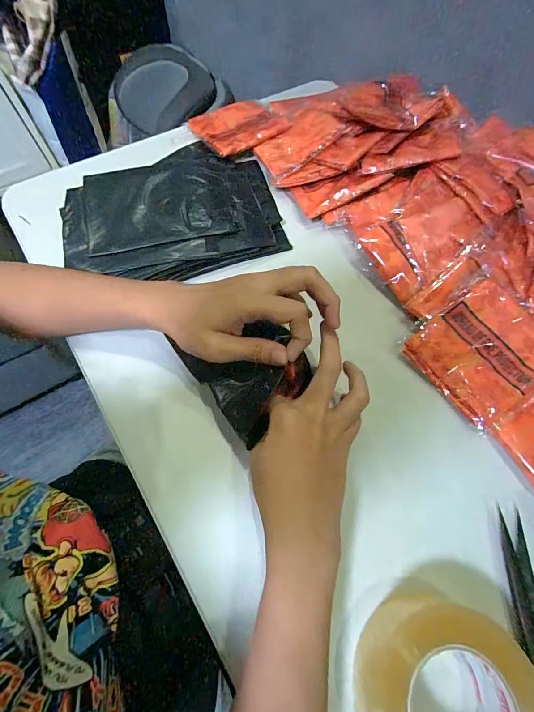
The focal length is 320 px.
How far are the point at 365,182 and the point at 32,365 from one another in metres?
0.951

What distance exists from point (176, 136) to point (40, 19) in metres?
0.645

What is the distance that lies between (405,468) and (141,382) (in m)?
0.294

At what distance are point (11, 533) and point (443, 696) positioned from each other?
386 mm

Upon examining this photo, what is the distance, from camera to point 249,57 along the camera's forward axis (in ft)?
3.257

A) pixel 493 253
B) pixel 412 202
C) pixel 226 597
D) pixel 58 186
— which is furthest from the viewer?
pixel 58 186

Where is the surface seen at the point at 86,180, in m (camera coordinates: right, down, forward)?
(-0.237, -0.232, 0.435)

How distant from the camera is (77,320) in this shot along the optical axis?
1.091 feet

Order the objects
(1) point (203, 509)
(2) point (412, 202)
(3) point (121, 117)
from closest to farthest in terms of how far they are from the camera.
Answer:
(1) point (203, 509) → (2) point (412, 202) → (3) point (121, 117)

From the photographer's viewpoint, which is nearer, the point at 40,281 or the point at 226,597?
the point at 226,597

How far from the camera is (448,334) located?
35.5 cm

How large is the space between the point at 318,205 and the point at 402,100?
0.580 ft

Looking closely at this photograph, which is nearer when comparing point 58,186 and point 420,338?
point 420,338

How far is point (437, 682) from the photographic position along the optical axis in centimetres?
25.3

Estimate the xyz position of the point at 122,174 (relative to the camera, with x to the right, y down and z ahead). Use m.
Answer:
(-0.192, -0.242, 0.438)

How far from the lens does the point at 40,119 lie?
929 mm

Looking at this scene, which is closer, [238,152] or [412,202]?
[412,202]

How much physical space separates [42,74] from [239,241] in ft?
2.933

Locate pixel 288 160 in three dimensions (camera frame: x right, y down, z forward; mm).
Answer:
(31, -278, 462)

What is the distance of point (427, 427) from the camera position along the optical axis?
1.130ft

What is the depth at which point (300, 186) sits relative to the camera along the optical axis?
0.463 m

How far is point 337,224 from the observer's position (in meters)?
0.442

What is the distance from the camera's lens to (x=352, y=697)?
0.247m
